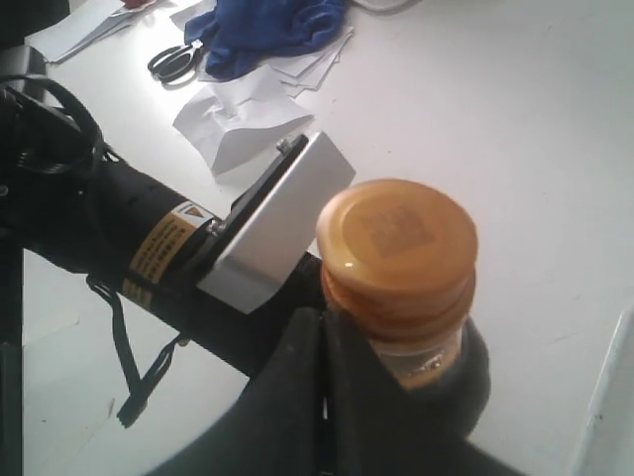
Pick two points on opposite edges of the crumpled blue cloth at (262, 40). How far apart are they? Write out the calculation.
Actual span ≈ 20.5 cm
Edge pixels: (184, 40), (334, 40)
Span in pixels = 334 − 184 = 150 px
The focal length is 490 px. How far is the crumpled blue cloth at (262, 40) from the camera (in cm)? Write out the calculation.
Depth = focal length × actual span ÷ span in pixels = 490 × 20.5 ÷ 150 = 67.0 cm
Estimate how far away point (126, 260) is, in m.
0.227
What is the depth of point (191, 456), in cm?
6.1
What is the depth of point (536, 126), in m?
0.466
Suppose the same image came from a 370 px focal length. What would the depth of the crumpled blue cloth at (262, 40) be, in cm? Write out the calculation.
Depth = focal length × actual span ÷ span in pixels = 370 × 20.5 ÷ 150 = 50.6 cm
